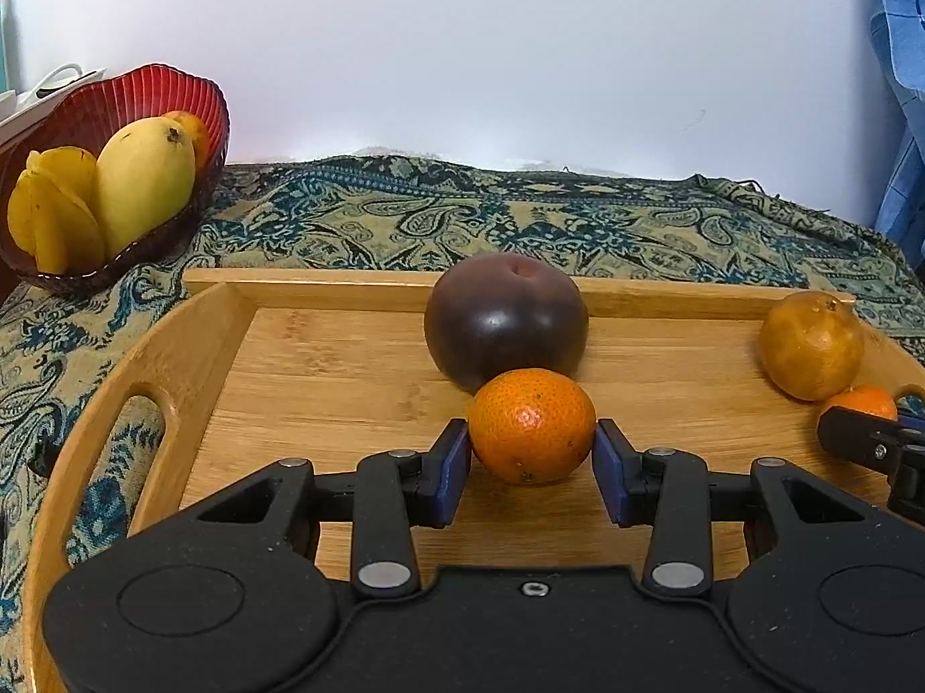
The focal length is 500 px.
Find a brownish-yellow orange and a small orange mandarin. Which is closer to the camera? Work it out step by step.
Brownish-yellow orange: pixel (810, 346), depth ≈ 19.5 cm
Small orange mandarin: pixel (532, 425), depth ≈ 13.3 cm
Comparison: 13.3 < 19.5
Closer: small orange mandarin
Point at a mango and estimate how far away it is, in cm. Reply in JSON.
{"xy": [145, 179], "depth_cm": 23.0}
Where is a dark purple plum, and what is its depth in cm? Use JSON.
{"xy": [507, 320], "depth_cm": 17.9}
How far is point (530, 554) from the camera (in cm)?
14.9
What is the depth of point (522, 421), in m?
0.134
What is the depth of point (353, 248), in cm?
29.6
